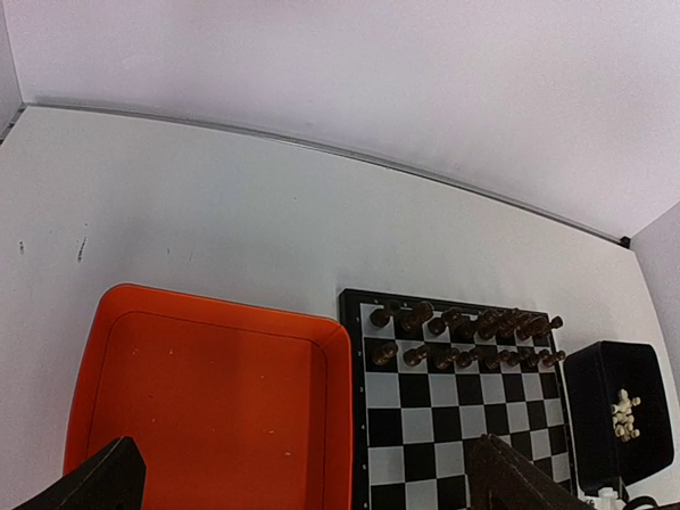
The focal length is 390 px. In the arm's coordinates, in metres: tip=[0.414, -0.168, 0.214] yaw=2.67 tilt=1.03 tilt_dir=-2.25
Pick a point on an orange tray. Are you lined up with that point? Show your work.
Orange tray: at (231, 393)
Spot straight below the gripper: (217, 474)
Offset right in the picture ≈ 0.007 m
Offset up in the picture ≈ 0.065 m
Picture right, in the arm's axes = (cos(yaw), sin(yaw)) = (cos(2.67), sin(2.67)) = (-0.891, 0.454)
Picture up, in the arm's axes = (-sin(yaw), cos(yaw)) = (-0.454, -0.891)
Move = offset right × picture right + offset up × picture up = 0.007 × (-0.891, 0.454) + 0.065 × (-0.454, -0.891) = (-0.036, -0.055) m
Target = tip + move = (0.414, -0.168) + (-0.036, -0.055) = (0.378, -0.223) m
Distance to move = √((-0.036)² + (-0.055)²) = 0.066 m
Lined up (within 0.02 m)? 0.066 ≥ 0.02, so no
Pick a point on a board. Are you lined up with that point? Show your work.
Board: at (421, 416)
Spot straight below the gripper: (217, 474)
Offset right in the picture ≈ 0.169 m
Offset up in the picture ≈ 0.050 m
Picture right, in the arm's axes = (cos(yaw), sin(yaw)) = (cos(2.67), sin(2.67)) = (-0.891, 0.454)
Picture up, in the arm's axes = (-sin(yaw), cos(yaw)) = (-0.454, -0.891)
Move = offset right × picture right + offset up × picture up = 0.169 × (-0.891, 0.454) + 0.050 × (-0.454, -0.891) = (-0.173, 0.032) m
Target = tip + move = (0.414, -0.168) + (-0.173, 0.032) = (0.241, -0.136) m
Distance to move = √((-0.173)² + 0.032²) = 0.176 m
Lined up (within 0.02 m)? 0.176 ≥ 0.02, so no
